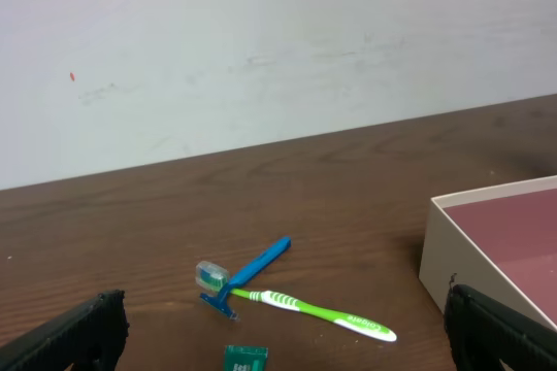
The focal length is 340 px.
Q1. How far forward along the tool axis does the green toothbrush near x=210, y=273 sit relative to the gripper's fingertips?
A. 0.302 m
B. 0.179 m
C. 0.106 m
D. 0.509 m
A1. B.

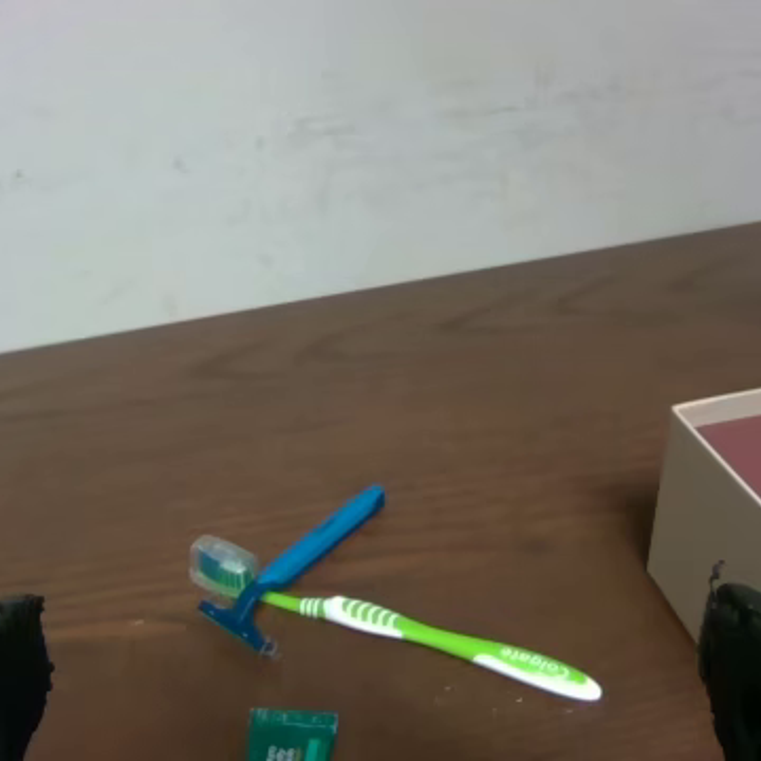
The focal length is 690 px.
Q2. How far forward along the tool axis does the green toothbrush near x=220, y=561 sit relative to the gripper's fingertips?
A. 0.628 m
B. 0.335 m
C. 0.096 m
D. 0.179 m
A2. D.

